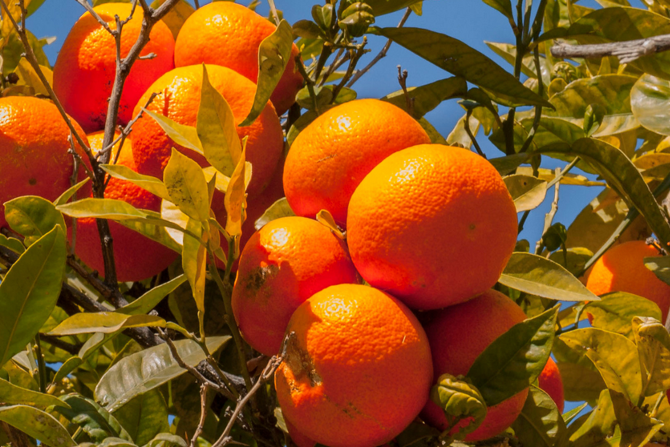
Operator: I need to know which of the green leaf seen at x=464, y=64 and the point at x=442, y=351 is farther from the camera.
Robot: I think the green leaf seen at x=464, y=64.
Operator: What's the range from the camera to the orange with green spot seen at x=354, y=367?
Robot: 55.1 cm from the camera.
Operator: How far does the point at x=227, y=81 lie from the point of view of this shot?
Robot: 67.5 cm, roughly.
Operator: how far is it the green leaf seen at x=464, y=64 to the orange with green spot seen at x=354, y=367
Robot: My estimate is 21.1 cm.
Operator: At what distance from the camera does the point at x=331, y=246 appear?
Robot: Approximately 59.9 cm.
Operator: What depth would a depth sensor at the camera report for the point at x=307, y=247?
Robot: Around 59.0 cm.
